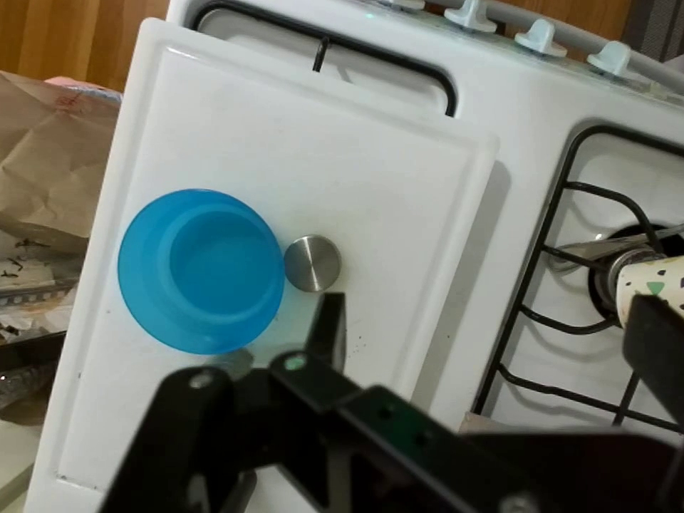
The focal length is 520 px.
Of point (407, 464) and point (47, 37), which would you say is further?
point (47, 37)

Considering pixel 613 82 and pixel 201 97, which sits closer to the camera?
pixel 201 97

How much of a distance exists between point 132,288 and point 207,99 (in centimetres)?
15.3

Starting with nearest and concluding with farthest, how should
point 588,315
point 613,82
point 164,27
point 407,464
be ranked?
point 407,464, point 164,27, point 613,82, point 588,315

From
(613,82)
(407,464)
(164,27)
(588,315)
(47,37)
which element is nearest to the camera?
(407,464)

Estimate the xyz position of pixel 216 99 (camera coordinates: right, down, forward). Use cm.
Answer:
(-9.6, -12.1, 41.2)

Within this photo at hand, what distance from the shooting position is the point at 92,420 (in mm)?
460

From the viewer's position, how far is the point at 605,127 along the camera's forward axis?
1.404 feet

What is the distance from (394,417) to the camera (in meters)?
0.089

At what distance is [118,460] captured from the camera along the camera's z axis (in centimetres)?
46.4

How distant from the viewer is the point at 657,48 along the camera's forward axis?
1233 millimetres

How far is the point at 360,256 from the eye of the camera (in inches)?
16.51

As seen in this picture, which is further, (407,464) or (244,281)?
(244,281)

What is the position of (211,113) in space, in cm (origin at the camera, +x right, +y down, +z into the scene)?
(-10.0, -11.0, 41.3)

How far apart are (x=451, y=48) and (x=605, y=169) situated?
0.170m

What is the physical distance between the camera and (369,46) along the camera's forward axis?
438mm

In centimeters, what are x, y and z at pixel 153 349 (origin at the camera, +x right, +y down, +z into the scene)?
(-15.4, 7.7, 44.5)

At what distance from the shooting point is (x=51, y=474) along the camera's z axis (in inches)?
18.63

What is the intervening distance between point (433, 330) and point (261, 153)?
199mm

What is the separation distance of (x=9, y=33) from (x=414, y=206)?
4.869ft

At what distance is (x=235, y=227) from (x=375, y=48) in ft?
0.622

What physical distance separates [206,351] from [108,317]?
0.351 ft

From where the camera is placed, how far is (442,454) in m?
0.079
